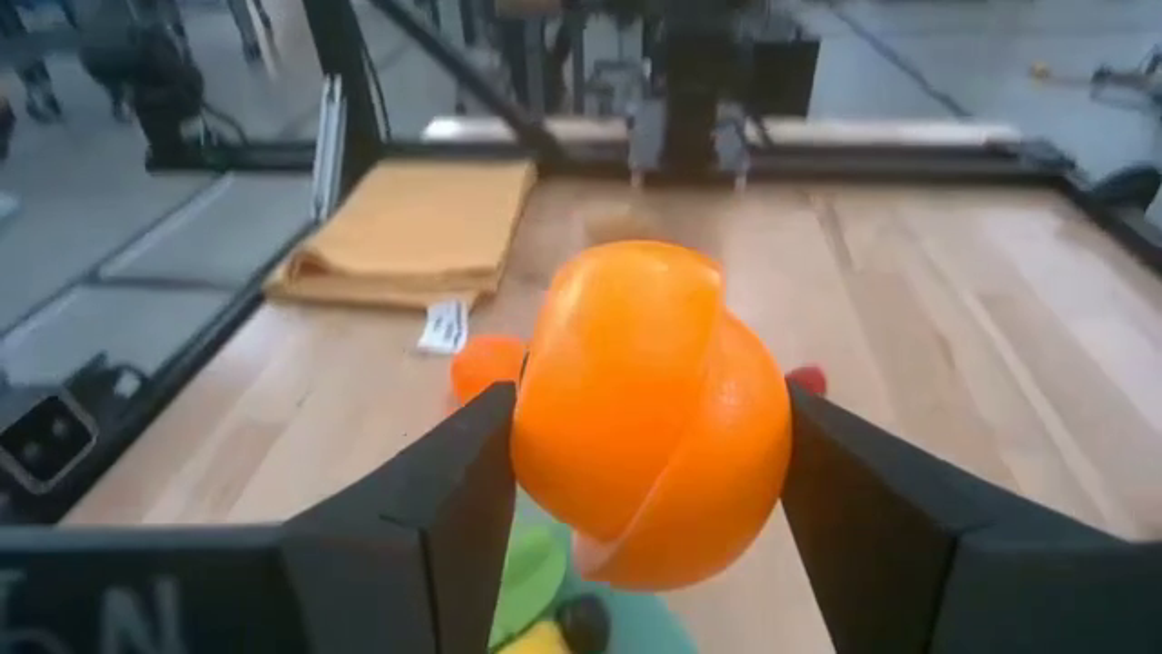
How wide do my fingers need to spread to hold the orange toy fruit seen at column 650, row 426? approximately 42 millimeters
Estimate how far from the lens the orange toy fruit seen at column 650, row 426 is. approximately 83 millimeters
